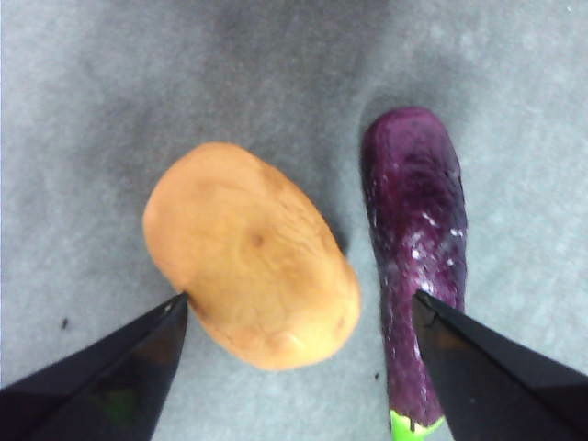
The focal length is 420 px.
The potato @ [240, 241] is at a depth of 0.134 metres.
The eggplant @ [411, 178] is at a depth of 0.169 metres.
To aim the arm at the potato @ [240, 241], jog it 0.019 metres left and 0.019 metres up.
For a straight-on approach to the eggplant, shift the end effector 0.045 metres right and 0.029 metres up.
